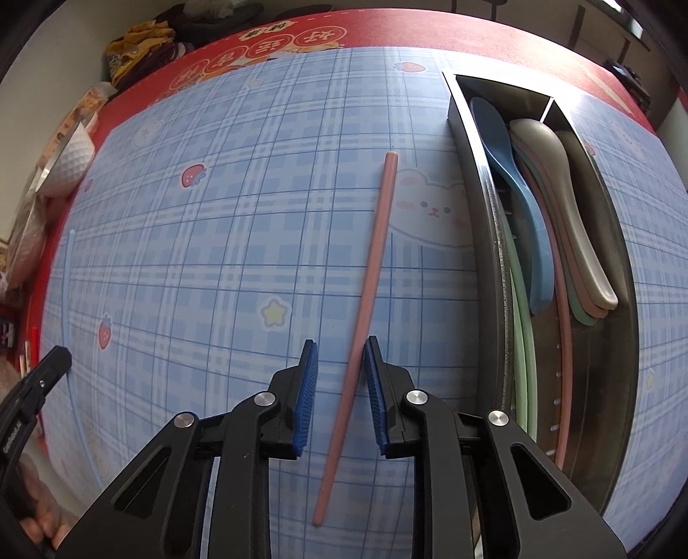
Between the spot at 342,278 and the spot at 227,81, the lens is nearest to the spot at 342,278.
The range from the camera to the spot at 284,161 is 6.9 inches.
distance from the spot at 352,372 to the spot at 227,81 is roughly 13.5 inches
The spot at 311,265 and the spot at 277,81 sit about 8.5 inches from each other.
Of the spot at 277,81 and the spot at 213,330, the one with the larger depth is the spot at 277,81.
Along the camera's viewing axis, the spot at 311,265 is 5.9 inches out.
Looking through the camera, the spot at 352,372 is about 5.2 inches away.
